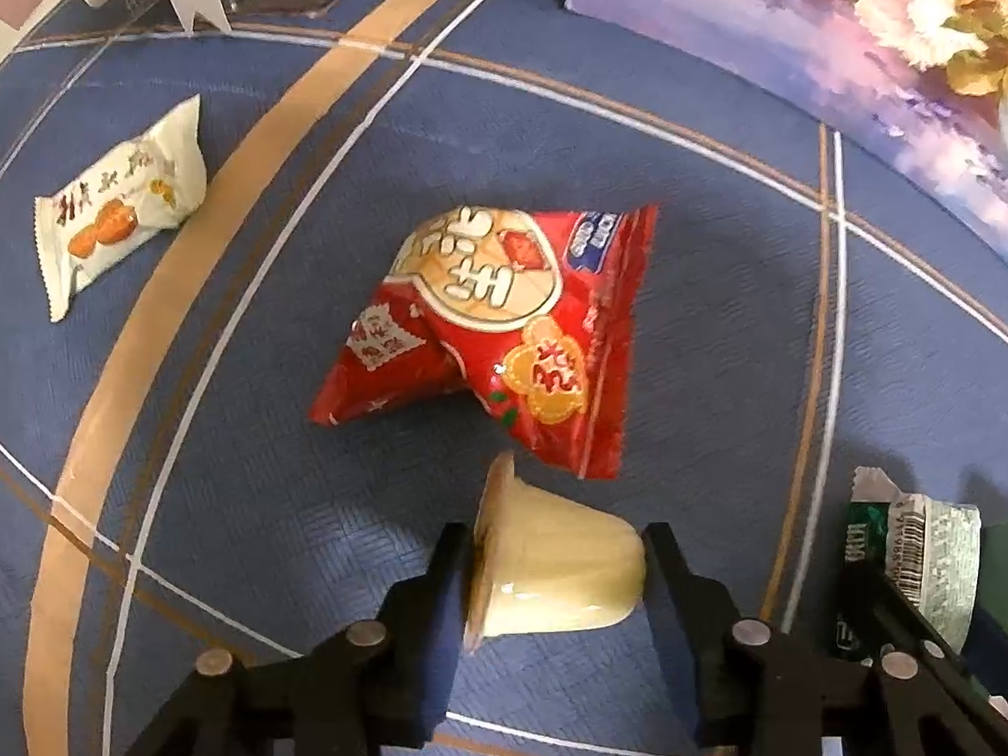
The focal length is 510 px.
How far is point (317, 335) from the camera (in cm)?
14.3
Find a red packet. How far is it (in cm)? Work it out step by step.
Location: (510, 305)
Edge pixels: (368, 304), (630, 343)
Apparent span = √((630 - 368)² + (343 - 304)²) = 265 px
Real span ≈ 5.7 cm
Depth = focal length · real span / apparent span = 510 · 5.7 / 265 = 11.0 cm
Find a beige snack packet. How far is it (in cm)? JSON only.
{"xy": [143, 189], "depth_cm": 12.7}
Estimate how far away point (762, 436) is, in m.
0.159
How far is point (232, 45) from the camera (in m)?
0.172
